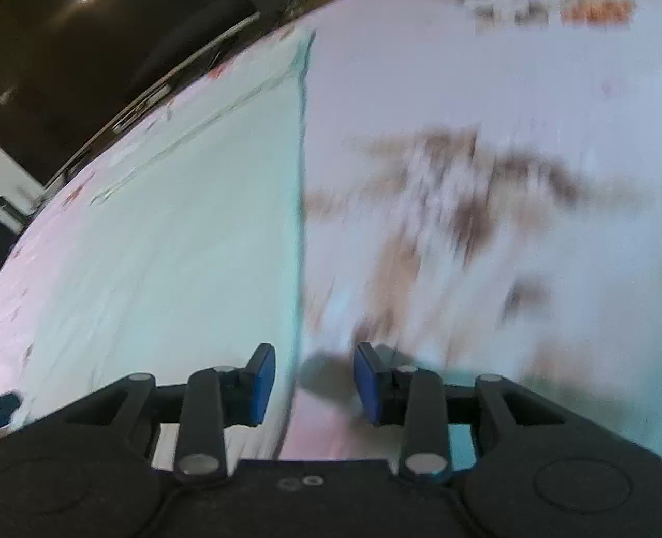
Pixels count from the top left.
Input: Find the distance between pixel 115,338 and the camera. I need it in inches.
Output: 10.1 in
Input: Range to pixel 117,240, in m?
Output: 0.365 m
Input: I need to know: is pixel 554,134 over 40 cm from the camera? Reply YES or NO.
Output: NO
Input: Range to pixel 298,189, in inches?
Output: 9.7 in
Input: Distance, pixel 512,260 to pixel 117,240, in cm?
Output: 37.0 cm
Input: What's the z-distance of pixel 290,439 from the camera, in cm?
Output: 14.8 cm
